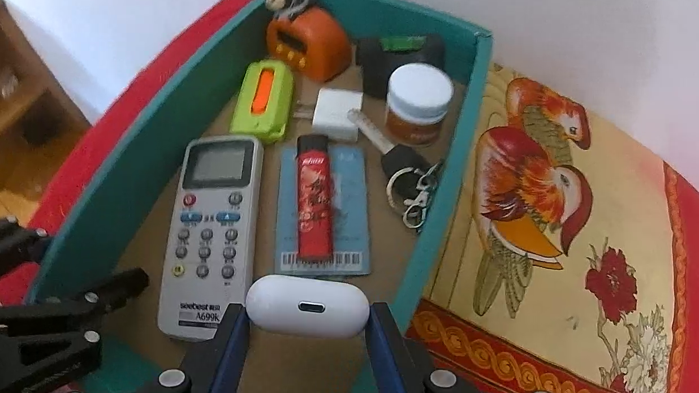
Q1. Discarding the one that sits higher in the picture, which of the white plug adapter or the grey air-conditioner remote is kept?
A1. the grey air-conditioner remote

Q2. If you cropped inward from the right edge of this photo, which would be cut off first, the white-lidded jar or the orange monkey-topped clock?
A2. the white-lidded jar

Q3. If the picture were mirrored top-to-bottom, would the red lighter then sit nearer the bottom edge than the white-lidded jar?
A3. no

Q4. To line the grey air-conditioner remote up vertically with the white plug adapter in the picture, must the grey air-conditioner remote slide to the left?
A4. no

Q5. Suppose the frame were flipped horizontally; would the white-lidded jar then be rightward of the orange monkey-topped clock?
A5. no

